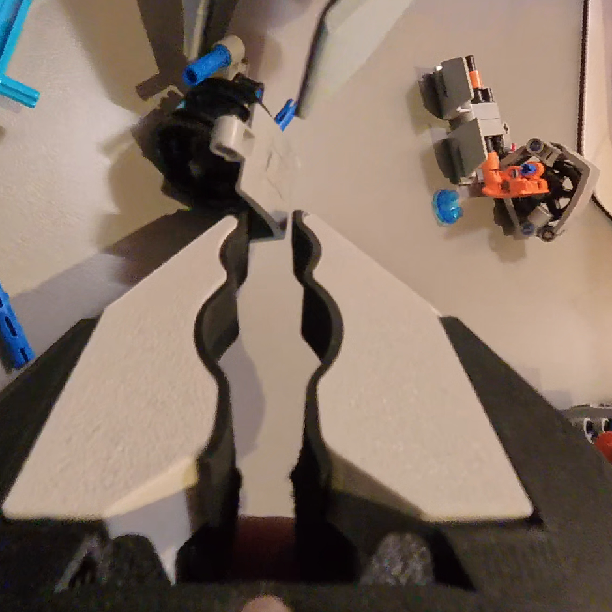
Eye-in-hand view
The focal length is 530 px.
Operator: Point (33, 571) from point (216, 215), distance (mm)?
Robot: 118 millimetres
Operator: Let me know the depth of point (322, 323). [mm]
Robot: 105 millimetres
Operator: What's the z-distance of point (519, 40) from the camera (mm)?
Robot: 313 millimetres
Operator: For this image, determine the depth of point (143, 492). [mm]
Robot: 66 millimetres
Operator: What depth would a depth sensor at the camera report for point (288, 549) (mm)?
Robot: 165 millimetres
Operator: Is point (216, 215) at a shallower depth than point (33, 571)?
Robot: no
